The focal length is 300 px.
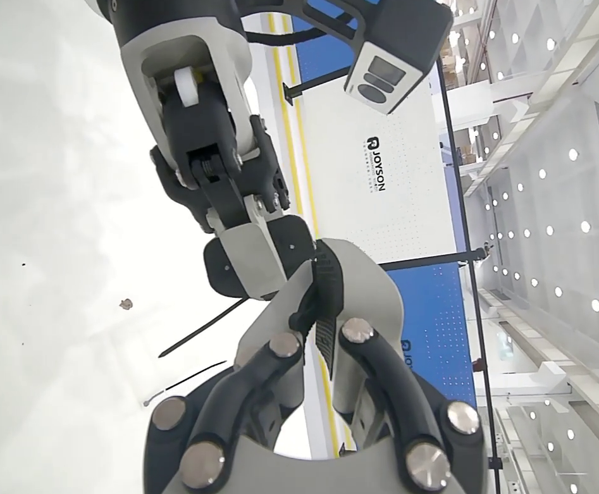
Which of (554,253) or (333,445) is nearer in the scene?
(333,445)

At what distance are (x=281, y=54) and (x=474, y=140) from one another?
14.784 ft

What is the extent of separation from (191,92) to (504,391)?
507.5cm

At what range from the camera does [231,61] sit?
0.119 meters

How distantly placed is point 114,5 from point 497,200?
6.703 metres

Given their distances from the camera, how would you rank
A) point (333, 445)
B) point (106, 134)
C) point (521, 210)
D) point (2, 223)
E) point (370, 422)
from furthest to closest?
point (521, 210) > point (333, 445) > point (106, 134) > point (2, 223) > point (370, 422)

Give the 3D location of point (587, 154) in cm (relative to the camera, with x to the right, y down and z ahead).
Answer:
(358.1, -115.6, 338.5)

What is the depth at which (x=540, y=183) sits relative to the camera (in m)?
4.485

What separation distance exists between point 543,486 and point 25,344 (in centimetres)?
672.7

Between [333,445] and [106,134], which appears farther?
[333,445]

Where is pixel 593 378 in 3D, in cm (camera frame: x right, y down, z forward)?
(350.8, 159.9, 333.2)

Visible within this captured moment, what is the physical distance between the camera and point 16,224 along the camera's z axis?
0.830 ft

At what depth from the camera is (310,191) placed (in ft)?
5.823

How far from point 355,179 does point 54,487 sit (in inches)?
62.67

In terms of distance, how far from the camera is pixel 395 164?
1564mm

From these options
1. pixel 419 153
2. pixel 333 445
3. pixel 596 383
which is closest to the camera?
pixel 419 153

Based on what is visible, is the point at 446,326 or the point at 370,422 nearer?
the point at 370,422

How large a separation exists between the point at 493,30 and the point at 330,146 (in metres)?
4.970

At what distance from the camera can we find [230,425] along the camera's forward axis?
6.6 centimetres

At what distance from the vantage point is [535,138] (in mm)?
4379

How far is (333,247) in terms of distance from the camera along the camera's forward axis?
9.9 centimetres

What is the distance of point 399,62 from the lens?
135 millimetres

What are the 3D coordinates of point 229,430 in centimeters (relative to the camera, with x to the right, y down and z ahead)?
(-1.4, 3.7, 6.5)
